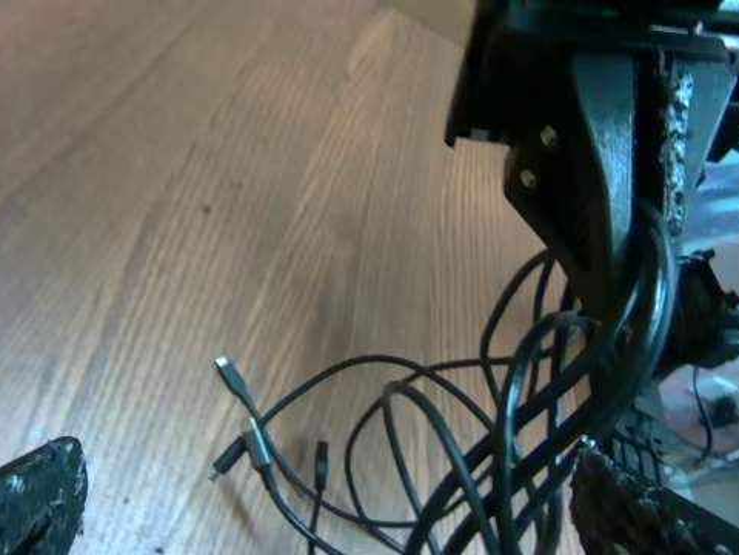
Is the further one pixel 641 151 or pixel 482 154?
pixel 482 154

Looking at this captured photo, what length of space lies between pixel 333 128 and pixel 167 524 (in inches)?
18.27

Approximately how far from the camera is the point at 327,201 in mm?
542

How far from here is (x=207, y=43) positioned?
0.602m

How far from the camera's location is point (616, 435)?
0.503 metres

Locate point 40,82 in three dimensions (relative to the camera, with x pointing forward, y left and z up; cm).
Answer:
(46.3, 32.1, 19.1)

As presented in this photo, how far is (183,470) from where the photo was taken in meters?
0.338

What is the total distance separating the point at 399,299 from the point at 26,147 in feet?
1.218

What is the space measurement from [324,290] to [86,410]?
0.735 ft

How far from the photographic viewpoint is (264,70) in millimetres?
621

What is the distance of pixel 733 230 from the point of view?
1.104 m

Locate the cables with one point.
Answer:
(484,446)

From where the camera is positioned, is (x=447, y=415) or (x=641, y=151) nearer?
(x=641, y=151)

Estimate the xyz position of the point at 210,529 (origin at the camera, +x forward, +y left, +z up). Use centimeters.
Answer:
(32.6, 10.7, -16.8)

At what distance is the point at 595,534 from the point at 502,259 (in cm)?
54.6

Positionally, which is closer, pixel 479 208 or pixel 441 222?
pixel 441 222

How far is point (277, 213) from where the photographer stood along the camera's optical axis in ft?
1.651

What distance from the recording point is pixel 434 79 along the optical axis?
787 millimetres
